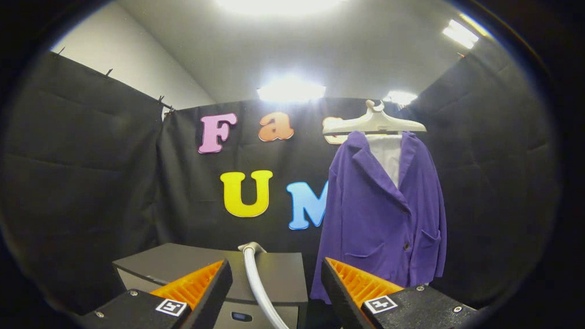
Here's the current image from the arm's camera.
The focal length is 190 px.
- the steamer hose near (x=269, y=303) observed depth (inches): 10.1
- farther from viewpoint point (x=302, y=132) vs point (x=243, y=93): point (x=243, y=93)
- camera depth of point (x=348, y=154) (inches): 21.2
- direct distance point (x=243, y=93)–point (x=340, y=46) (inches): 68.9
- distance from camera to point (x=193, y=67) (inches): 78.6
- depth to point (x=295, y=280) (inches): 14.3
